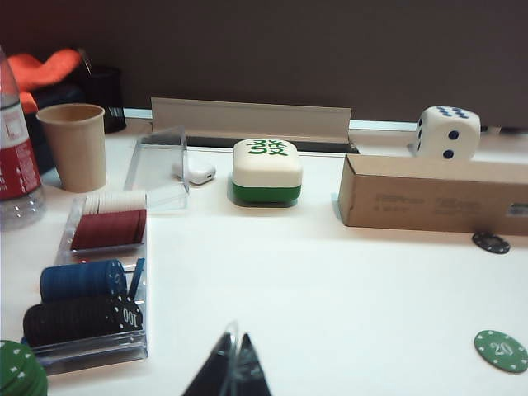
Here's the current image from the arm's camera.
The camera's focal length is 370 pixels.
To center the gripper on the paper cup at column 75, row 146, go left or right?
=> left
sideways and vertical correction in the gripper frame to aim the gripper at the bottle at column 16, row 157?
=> left by 24.4 centimeters, then down by 6.5 centimeters
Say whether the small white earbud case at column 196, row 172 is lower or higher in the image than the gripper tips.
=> higher
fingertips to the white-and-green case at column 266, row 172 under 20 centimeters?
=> nope
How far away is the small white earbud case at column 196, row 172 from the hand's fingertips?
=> 42.6 centimeters
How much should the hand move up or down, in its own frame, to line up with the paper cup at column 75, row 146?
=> down by 8.1 centimeters
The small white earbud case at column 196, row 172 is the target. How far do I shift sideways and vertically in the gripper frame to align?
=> left by 9.5 centimeters, then down by 13.4 centimeters
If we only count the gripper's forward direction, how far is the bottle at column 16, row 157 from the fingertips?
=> 27.7 centimeters
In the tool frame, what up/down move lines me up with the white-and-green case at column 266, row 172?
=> down by 10.8 centimeters
